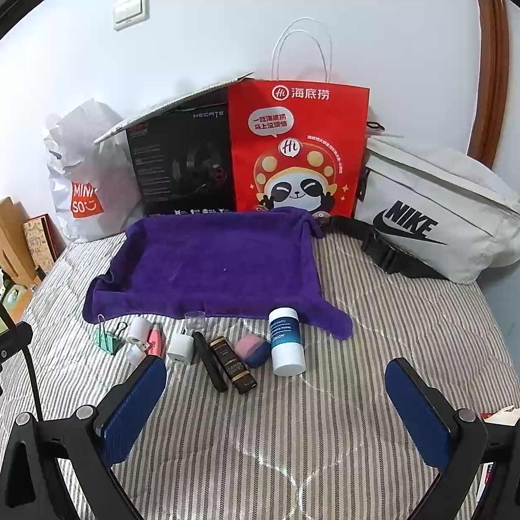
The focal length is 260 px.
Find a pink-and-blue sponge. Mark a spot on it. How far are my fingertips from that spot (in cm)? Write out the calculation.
Where the fingertips would meet: at (278, 355), depth ≈ 12.9 cm
Pink-and-blue sponge: at (253, 350), depth ≈ 28.7 cm
Forward = object depth − fingertip depth = 28.7 − 12.9 = 15.8 cm
Right of the fingertips ≈ -2.7 cm
Down from the fingertips ≈ 3.9 cm
Total distance = √(forward² + right² + down²) = √(15.8² + (-2.7)² + 3.9²) = 16.5 cm
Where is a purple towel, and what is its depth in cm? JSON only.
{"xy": [212, 259], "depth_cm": 41.6}
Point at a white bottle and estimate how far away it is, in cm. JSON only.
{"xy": [286, 341], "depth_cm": 27.7}
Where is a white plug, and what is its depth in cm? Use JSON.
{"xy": [181, 349], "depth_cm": 27.8}
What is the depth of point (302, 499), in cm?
18.3
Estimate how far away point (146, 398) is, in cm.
8.4
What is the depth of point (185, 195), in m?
0.476
